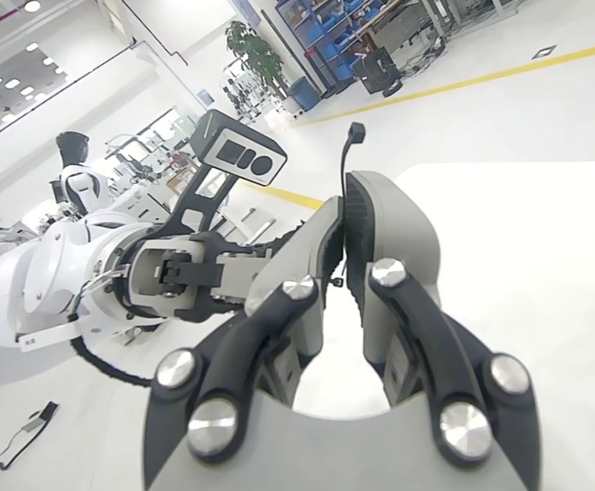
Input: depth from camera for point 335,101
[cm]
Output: 452.8 centimetres
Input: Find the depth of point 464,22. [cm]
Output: 319.1 centimetres
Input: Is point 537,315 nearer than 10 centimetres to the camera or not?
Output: no
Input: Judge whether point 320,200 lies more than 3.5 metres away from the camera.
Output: no
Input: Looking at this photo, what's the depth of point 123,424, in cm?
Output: 230.3 centimetres
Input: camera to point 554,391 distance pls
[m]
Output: 0.262 metres
